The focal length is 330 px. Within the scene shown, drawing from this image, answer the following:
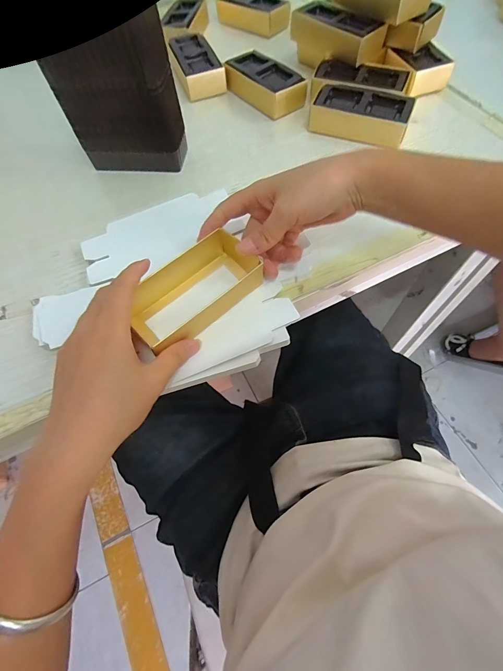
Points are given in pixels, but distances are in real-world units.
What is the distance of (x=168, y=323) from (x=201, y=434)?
14.9 centimetres

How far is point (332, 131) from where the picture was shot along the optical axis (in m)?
0.406

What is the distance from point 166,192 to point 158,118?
0.073 m

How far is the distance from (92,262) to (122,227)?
1.89 inches

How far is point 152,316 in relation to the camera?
0.292 metres

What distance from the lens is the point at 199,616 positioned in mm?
455

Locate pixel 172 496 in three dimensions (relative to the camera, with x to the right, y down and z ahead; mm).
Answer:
(-89, 183, 378)

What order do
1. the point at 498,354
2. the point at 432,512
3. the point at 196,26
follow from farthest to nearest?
the point at 498,354
the point at 196,26
the point at 432,512

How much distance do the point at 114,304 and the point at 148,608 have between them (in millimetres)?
864

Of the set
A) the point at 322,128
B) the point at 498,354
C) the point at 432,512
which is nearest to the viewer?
the point at 432,512

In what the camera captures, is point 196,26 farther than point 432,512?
Yes

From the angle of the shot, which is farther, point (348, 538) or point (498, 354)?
point (498, 354)

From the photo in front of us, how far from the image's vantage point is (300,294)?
312 mm

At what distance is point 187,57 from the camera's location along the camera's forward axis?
0.464 meters

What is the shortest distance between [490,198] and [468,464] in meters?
0.932

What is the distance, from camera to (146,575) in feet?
2.580

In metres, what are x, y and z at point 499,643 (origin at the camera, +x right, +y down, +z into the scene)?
(0.109, 0.136, 0.146)

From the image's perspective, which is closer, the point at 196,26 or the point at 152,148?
the point at 152,148

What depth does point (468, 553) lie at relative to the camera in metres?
0.184

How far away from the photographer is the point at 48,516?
18.5 centimetres

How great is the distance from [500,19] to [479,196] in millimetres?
597

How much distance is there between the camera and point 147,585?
776 millimetres

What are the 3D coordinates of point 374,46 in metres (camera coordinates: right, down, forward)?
(0.158, -0.370, 0.424)
